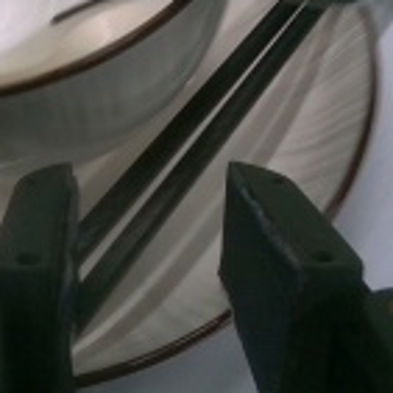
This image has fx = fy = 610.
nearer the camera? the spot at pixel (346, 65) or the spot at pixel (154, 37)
The nearer one is the spot at pixel (154, 37).
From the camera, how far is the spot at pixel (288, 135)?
About 16.6cm.
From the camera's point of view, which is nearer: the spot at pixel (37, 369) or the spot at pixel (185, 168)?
Pretty sure it's the spot at pixel (37, 369).
